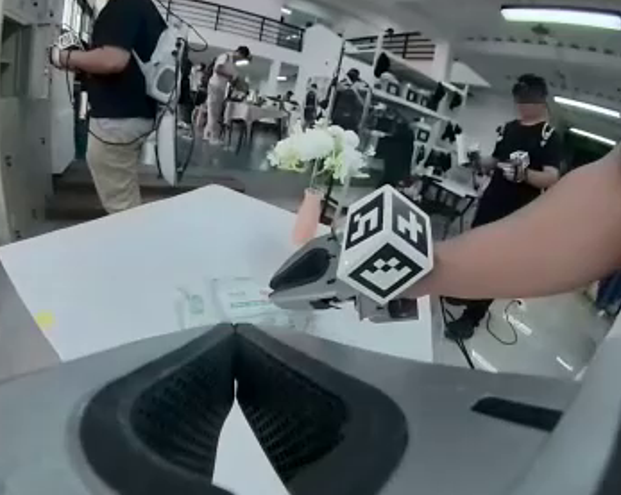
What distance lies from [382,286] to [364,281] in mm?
20

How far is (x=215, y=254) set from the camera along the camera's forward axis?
0.539 m

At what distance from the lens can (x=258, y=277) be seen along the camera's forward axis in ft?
1.701

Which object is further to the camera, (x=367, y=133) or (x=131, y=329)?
(x=367, y=133)

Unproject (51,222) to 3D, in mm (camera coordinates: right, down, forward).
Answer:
(-1788, -94, 1332)

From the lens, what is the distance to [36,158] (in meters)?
1.096

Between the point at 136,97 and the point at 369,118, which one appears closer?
the point at 136,97

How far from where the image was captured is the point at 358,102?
2.765 m

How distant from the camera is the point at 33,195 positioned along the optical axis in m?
1.119

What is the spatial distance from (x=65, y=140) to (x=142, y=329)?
2408mm

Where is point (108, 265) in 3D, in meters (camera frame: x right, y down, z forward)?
(-0.349, 0.047, 0.394)

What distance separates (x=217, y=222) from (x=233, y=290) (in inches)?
12.04

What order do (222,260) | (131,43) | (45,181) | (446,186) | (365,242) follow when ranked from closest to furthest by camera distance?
(365,242) < (222,260) < (131,43) < (45,181) < (446,186)

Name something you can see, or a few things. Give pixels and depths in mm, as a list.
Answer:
- pack [226,304]: 371 mm

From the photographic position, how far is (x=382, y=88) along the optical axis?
9.281 feet

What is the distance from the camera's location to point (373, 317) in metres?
0.322

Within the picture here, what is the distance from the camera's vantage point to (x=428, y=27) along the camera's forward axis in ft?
10.415

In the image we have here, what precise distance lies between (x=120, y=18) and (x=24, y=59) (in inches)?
30.99
